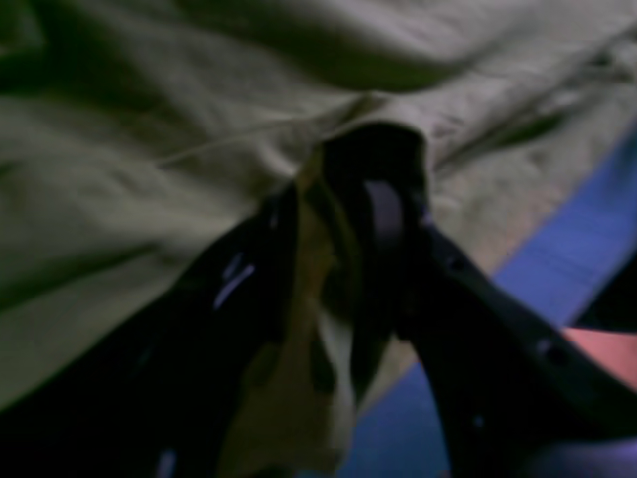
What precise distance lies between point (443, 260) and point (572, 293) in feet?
0.64

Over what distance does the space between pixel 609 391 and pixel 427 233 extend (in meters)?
0.05

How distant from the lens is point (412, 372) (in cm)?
17.5

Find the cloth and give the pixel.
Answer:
[73, 199]

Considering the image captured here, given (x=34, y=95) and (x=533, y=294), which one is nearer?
(x=34, y=95)

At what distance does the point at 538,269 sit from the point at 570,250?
0.113ft

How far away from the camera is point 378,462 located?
0.16 metres

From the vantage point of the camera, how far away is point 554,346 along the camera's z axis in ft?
0.19

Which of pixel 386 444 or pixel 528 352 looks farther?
pixel 386 444

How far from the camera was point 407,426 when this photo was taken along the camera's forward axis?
171 millimetres

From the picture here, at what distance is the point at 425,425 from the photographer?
17.5 cm

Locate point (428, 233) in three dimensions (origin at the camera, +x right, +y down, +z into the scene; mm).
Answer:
(28, -1, 90)

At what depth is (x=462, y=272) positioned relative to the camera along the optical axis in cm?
7.8

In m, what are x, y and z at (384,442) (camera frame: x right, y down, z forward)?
(0.031, 0.095, 0.166)

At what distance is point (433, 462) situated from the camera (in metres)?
0.17

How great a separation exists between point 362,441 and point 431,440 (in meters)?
0.04

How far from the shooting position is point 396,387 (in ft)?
0.56

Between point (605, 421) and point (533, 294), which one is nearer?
point (605, 421)
